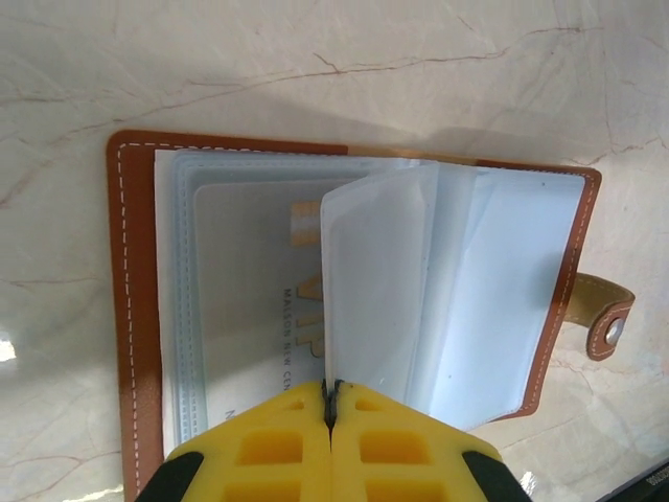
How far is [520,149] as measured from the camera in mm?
145

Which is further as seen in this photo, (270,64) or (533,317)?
(533,317)

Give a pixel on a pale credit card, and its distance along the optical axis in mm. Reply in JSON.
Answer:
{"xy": [256, 303], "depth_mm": 104}

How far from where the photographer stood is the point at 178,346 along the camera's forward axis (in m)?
0.100

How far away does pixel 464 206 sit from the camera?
124 mm

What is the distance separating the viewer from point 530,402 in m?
0.178

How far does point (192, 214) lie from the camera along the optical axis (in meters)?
0.093

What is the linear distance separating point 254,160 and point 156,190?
0.92 inches

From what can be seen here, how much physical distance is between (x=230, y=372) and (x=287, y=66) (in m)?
0.078

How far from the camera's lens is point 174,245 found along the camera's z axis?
9.3 cm

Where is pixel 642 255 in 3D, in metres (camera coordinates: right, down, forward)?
(0.164, 0.002, 0.212)

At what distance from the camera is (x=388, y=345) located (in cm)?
12.1

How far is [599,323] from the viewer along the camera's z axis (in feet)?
0.489

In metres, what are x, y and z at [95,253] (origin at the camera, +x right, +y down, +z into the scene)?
(-0.052, 0.000, 0.091)

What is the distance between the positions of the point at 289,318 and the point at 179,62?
2.59 inches

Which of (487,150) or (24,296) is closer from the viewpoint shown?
(24,296)

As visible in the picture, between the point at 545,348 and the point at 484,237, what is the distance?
2.74 inches

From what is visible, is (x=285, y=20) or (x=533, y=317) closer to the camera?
(x=285, y=20)
